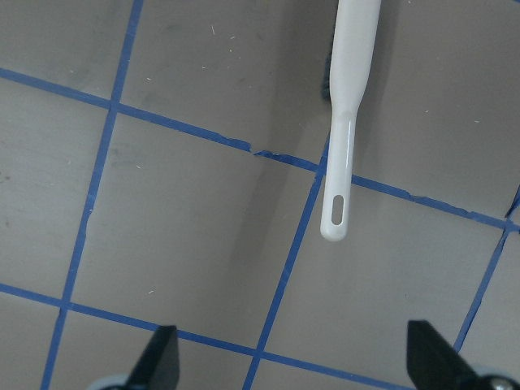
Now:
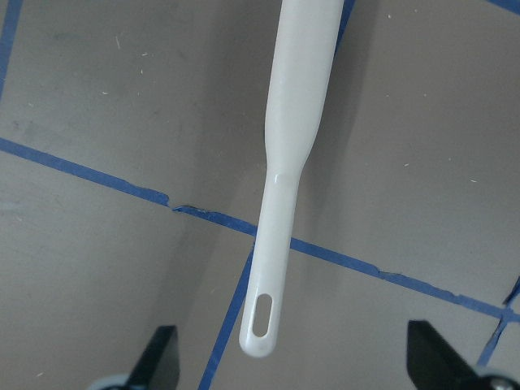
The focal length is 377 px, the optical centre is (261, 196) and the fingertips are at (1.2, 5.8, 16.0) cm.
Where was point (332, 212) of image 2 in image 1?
[373, 150]
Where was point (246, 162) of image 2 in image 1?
[308, 115]
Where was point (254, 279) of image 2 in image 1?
[330, 185]
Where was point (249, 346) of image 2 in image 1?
[330, 232]
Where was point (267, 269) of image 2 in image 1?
[339, 179]
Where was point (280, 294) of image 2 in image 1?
[348, 197]
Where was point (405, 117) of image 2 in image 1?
[425, 75]
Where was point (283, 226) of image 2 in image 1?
[347, 150]
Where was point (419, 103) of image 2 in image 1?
[434, 64]
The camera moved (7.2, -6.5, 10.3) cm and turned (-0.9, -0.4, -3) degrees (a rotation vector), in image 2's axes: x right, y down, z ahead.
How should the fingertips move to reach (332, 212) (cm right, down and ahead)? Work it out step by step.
Same point in image 1: (373, 150)
Lens distortion: small
Without the rotation = (373, 150) rotated by (0.9, 0.4, 3) degrees = (379, 150)
Disparity in y = 150 − 212 = -62 px
Pixels from centre = 150 − 196 = -46 px
Depth = (focal length × move down − pixels from centre × move ahead) ÷ disparity = (377 × (-6.5) − (-46) × 10.3) ÷ (-62) = (-2450.5 − (-473.8)) ÷ (-62) = -1976.7 ÷ (-62) = 31.9 cm
Right of the camera = (x − centre x) × depth ÷ focal length = (332 − 261) × 31.9 ÷ 377 = 6.0 cm
Down from the camera = (y − centre y) × depth ÷ focal length = (212 − 196) × 31.9 ÷ 377 = 1.4 cm
Offset = (right, down, depth) − fingertips = (6.0, 1.4, 31.9) − (1.2, 5.8, 16.0) = (4.8, -4.4, 15.9) cm
Between the fingers? no
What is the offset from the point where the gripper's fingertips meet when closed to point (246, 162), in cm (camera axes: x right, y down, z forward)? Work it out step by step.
Same point in image 1: (308, 115)
Lens distortion: small
Without the rotation = (308, 115) rotated by (0.9, 0.4, 3) degrees = (315, 111)
Disparity in x = 315 − 246 = 69 px
Pixels from centre = 315 − 261 = 54 px
Depth = (focal length × move right − pixels from centre × move ahead) ÷ disparity = (377 × 7.2 − 54 × 10.3) ÷ 69 = (2714.4 − 556.2) ÷ 69 = 2158.2 ÷ 69 = 31.3 cm
Right of the camera = (x − centre x) × depth ÷ focal length = (246 − 261) × 31.3 ÷ 377 = -1.2 cm
Down from the camera = (y − centre y) × depth ÷ focal length = (162 − 196) × 31.3 ÷ 377 = -2.8 cm
Offset = (right, down, depth) − fingertips = (-1.2, -2.8, 31.3) − (1.2, 5.8, 16.0) = (-2.4, -8.6, 15.3) cm
Between the fingers? no
